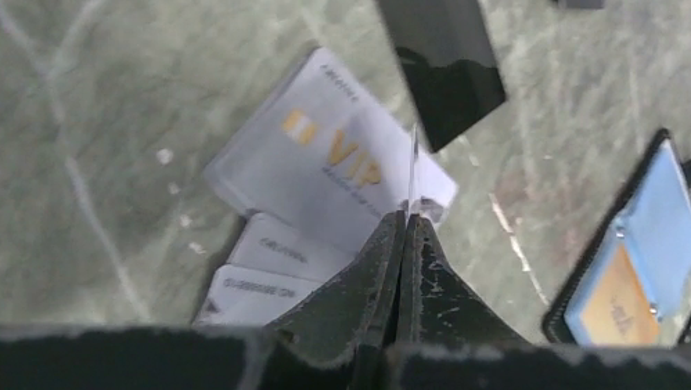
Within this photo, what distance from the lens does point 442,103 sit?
0.242 metres

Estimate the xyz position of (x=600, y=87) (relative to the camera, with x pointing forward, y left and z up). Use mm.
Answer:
(307, -139, 58)

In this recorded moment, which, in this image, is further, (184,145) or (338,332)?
(184,145)

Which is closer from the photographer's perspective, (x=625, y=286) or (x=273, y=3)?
(x=273, y=3)

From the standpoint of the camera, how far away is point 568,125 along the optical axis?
0.966 ft

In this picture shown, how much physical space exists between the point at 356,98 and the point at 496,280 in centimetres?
11.9

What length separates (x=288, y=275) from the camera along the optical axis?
20.6cm

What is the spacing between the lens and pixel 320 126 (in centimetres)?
20.4

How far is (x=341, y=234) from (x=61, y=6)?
0.354ft

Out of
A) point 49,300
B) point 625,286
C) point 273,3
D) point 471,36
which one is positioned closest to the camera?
point 49,300

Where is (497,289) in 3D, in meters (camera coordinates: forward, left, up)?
(0.276, -0.072, -0.045)

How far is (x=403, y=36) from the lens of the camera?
227mm

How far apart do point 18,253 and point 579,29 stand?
0.850 feet

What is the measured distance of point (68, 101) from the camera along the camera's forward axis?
167 mm

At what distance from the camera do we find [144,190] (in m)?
0.181

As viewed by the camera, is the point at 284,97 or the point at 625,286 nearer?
the point at 284,97

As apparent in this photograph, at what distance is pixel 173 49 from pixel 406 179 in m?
0.095

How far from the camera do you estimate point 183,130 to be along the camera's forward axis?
0.607ft

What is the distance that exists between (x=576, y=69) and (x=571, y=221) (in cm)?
8.0

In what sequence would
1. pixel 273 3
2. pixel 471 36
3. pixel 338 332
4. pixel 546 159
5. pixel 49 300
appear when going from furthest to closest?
pixel 546 159
pixel 471 36
pixel 273 3
pixel 49 300
pixel 338 332

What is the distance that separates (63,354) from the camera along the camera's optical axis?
3.6 centimetres

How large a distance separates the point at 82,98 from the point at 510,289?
20.0 centimetres

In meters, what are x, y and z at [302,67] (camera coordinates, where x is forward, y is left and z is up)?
(0.201, 0.014, 0.043)
